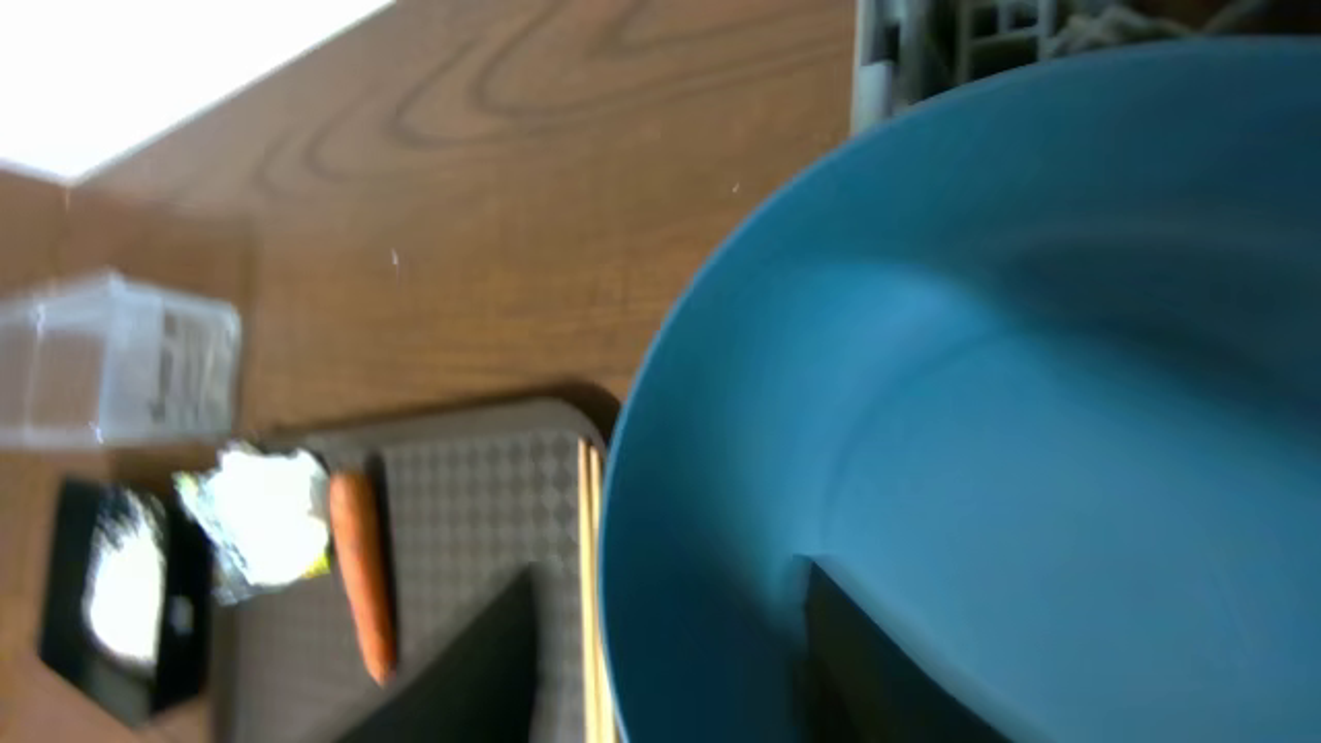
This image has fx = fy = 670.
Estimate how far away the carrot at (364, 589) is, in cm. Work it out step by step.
True size ≈ 13.4 cm
Edge pixels: (347, 473), (379, 683)
Size in pixels = √((379 − 347)² + (683 − 473)²) = 212 px
Depth = focal length × true size / size in pixels = 670 × 13.4 / 212 = 42.3 cm
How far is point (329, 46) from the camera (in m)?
0.556
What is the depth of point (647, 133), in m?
0.362
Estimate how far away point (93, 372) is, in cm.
71.2
